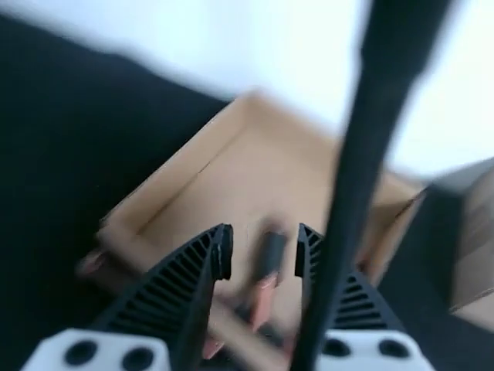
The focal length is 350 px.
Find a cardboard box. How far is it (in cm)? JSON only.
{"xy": [472, 304], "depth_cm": 24.0}
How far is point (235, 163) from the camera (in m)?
0.300
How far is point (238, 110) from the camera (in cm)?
30.3
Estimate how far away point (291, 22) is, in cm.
26.1
